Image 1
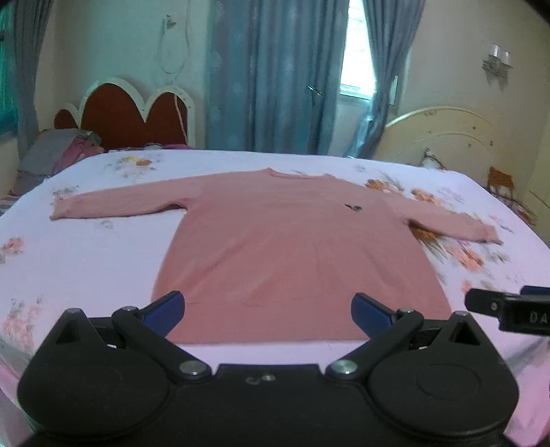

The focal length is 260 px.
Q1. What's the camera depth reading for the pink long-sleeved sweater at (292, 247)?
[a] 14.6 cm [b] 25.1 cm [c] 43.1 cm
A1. c

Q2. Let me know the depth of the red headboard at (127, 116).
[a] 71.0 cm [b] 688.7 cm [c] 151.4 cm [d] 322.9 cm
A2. c

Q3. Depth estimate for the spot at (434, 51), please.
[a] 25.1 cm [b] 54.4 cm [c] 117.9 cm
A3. c

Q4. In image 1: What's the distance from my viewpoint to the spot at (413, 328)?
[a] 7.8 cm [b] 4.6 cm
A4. a

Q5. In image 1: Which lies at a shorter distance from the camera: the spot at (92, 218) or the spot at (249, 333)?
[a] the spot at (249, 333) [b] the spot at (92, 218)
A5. a

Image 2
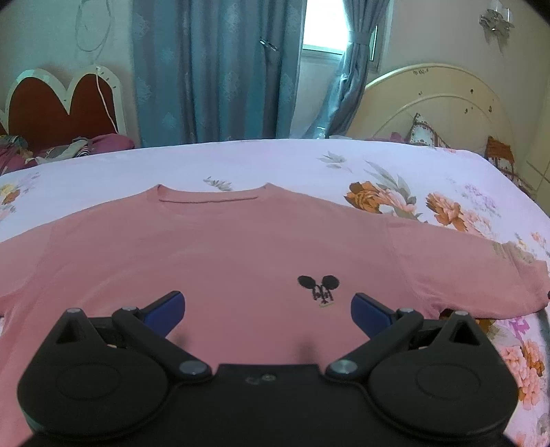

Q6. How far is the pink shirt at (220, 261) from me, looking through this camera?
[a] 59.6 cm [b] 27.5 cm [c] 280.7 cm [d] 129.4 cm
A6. b

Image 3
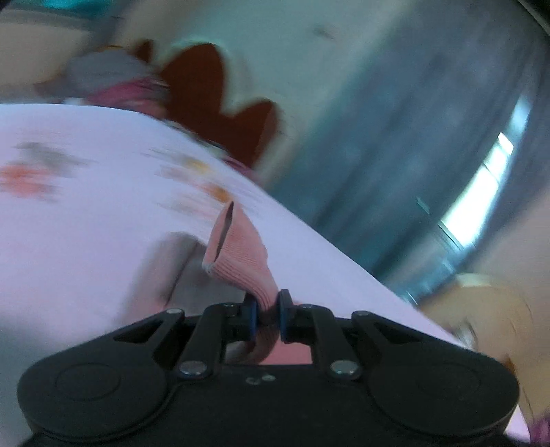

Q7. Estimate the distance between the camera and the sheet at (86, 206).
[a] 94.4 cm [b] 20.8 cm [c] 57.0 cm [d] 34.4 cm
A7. b

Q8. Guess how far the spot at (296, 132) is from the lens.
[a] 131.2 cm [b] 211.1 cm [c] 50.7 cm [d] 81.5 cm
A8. a

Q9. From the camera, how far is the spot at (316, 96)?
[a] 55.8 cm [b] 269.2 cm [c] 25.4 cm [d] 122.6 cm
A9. d

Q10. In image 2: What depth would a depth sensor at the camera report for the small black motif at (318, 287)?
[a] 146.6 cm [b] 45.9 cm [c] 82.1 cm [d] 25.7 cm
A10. d

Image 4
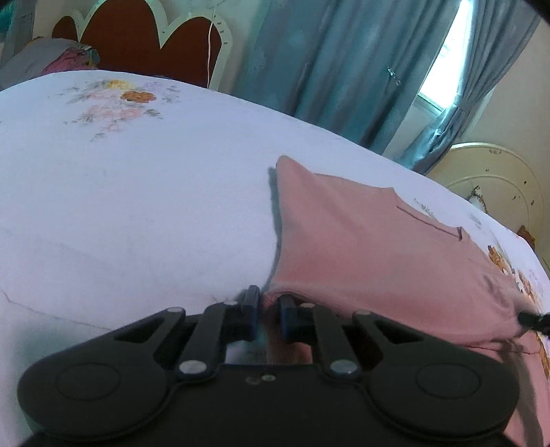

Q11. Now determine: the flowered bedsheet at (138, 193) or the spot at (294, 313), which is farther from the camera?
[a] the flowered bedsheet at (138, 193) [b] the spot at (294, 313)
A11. a

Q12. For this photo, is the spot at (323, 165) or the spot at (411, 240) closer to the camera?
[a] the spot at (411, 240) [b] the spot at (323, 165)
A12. a

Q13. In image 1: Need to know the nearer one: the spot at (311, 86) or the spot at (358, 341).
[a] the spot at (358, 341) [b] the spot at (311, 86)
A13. a

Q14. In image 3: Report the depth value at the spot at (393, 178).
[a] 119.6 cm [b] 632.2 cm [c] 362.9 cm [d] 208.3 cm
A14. a

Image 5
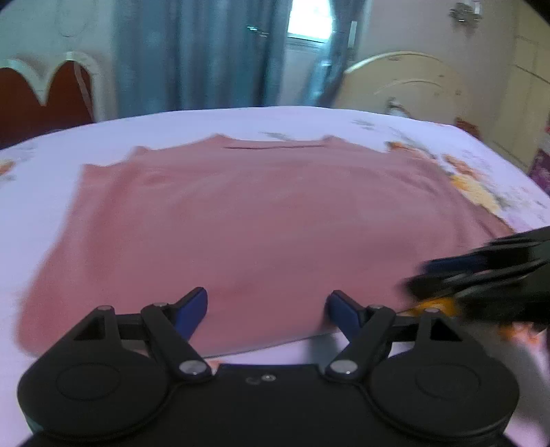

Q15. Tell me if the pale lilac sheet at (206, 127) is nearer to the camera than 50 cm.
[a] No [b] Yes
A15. b

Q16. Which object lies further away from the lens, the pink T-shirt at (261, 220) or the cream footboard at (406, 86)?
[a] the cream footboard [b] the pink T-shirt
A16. a

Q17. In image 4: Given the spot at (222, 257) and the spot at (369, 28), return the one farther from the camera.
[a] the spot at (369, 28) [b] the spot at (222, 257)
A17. a

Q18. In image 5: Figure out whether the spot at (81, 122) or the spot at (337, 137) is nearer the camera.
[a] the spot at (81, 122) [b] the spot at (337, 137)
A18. b

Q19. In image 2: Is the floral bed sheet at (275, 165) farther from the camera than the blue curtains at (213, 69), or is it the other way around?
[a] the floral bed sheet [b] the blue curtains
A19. b

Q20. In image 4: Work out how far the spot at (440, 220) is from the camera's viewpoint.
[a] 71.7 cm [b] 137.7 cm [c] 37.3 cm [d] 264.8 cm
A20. c

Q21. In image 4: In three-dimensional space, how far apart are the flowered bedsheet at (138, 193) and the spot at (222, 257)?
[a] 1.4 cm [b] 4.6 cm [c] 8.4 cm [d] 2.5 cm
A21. c

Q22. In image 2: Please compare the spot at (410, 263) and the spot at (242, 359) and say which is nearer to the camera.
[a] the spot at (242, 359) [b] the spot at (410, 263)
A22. a

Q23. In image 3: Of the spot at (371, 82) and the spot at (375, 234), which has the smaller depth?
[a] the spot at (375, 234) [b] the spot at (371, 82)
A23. b

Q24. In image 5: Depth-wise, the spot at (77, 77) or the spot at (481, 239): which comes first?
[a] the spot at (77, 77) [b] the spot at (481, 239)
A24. b

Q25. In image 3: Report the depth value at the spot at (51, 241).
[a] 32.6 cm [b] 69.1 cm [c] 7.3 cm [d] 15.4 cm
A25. d

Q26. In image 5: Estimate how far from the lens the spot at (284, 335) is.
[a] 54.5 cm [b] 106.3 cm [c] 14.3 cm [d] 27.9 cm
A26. c

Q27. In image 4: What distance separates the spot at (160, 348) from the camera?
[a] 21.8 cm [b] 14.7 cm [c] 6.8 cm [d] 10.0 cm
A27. c

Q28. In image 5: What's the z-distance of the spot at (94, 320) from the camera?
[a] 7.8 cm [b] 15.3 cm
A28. a

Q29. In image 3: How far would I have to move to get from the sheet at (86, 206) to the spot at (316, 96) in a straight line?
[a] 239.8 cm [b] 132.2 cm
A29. b

